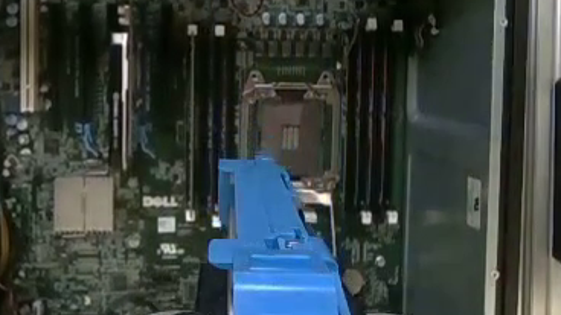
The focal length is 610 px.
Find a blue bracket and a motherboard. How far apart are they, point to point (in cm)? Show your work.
Blue bracket: pixel (291, 312), depth ≈ 10.7 cm
Motherboard: pixel (147, 69), depth ≈ 46.3 cm
Offset in the image plane ≈ 9.2 cm
Depth offset = 46.3 − 10.7 = 35.6 cm
Distance = √(offset in the image plane² + depth offset²) = √(9.2² + 35.6²) = 36.8 cm
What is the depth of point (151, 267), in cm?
47.5
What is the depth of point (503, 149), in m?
0.346
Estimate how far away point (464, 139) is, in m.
0.386
